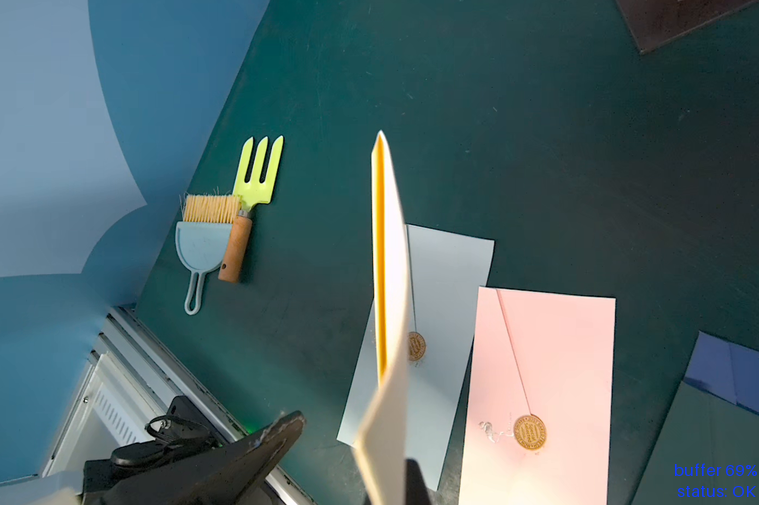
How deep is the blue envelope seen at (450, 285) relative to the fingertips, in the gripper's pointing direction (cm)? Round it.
26cm
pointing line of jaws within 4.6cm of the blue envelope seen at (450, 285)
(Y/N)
N
